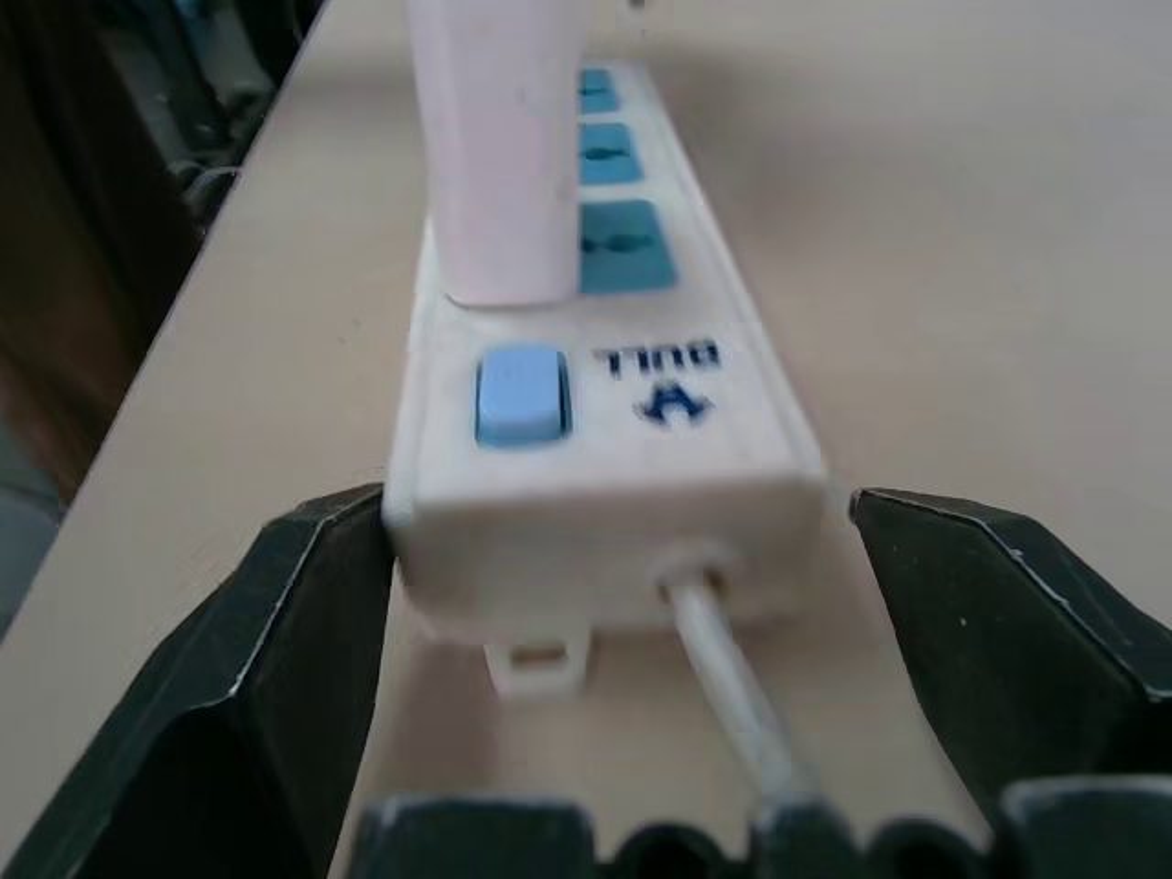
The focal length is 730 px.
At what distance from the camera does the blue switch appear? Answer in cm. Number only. 9
